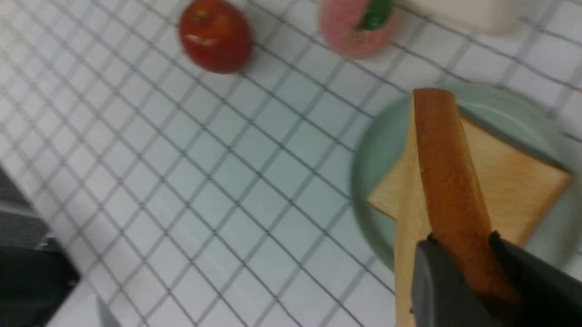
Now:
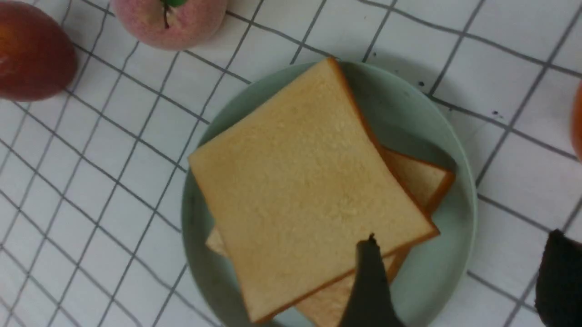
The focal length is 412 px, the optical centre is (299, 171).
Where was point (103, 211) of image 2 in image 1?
[267, 166]
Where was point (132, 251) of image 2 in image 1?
[289, 198]
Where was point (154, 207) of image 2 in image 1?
[314, 169]
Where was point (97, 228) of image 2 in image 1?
[258, 176]
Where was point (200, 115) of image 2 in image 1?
[361, 109]
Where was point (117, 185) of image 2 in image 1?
[281, 148]
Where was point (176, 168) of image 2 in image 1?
[337, 143]
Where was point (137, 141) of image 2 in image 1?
[301, 118]
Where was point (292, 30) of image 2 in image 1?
[442, 61]
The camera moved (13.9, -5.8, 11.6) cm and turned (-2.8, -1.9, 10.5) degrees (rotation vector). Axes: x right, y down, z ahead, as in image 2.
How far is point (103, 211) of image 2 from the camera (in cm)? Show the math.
Match in image 1: (267, 166)
Lens distortion: small
With the camera's turn undone = (267, 166) rotated by (2.8, 1.9, -10.5) degrees = (278, 151)
Parallax in x = 278 - 103 = 175 px
Pixels from centre = 278 - 299 = -21 px
Depth = (focal length * move right - pixels from centre * move ahead) / parallax = (412 * 13.9 - (-21) * 11.6) / 175 = (5726.8 - (-243.6)) / 175 = 5970.4 / 175 = 34.1 cm
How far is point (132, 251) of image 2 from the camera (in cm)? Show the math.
Match in image 1: (289, 198)
Lens distortion: small
With the camera's turn undone = (289, 198) rotated by (2.8, 1.9, -10.5) degrees = (306, 178)
Parallax in x = 306 - 132 = 174 px
Pixels from centre = 306 - 299 = 7 px
Depth = (focal length * move right - pixels from centre * move ahead) / parallax = (412 * 13.9 - 7 * 11.6) / 174 = (5726.8 - 81.2) / 174 = 5645.6 / 174 = 32.4 cm
